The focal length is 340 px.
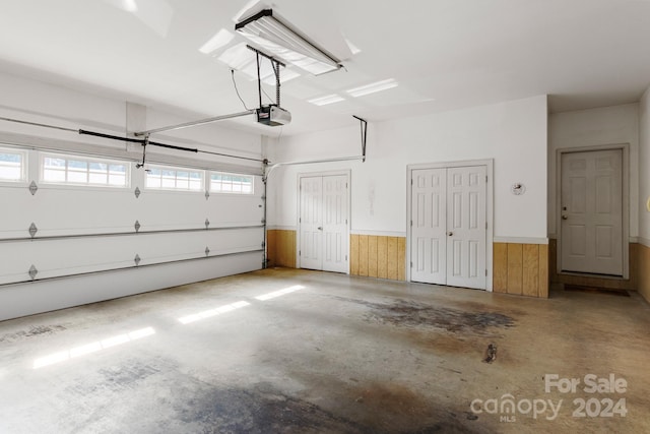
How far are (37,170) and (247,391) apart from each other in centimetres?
399

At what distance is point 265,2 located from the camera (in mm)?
2711

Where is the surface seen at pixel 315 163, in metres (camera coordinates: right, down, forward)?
(-0.21, -1.16, 7.29)

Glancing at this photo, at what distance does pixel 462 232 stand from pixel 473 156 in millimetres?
1259

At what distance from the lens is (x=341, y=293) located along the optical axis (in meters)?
5.37

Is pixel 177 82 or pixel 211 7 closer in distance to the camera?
pixel 211 7

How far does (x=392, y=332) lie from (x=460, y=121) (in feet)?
12.4

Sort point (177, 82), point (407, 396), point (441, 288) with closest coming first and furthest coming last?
point (407, 396)
point (177, 82)
point (441, 288)

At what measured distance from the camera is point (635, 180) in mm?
5359

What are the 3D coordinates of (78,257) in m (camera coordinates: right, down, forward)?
(-3.35, 0.55, 4.61)

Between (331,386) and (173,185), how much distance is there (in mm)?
4611

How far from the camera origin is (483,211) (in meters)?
5.47

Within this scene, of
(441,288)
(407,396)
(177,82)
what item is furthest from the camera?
(441,288)

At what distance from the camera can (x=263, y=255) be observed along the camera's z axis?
7598 mm

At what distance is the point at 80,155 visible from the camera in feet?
15.3

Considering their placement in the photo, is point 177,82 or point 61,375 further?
point 177,82

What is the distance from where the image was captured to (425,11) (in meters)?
2.84

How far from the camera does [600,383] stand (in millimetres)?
2578

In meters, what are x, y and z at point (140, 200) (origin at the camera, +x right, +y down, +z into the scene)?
(-2.88, -0.25, 5.31)

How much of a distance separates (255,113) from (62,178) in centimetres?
284

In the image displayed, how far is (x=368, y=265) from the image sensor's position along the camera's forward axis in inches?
262

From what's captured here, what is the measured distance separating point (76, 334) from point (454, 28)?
4.83 metres

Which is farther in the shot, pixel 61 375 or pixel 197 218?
pixel 197 218
